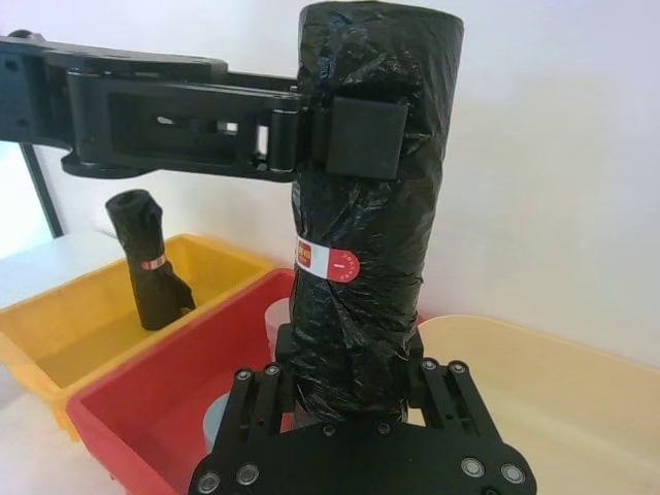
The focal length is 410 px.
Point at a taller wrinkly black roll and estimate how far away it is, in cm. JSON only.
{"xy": [365, 51], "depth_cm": 9.8}
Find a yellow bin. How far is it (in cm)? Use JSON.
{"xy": [67, 335], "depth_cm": 45.5}
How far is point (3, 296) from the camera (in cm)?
57.0
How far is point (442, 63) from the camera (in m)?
0.102
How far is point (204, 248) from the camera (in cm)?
52.6
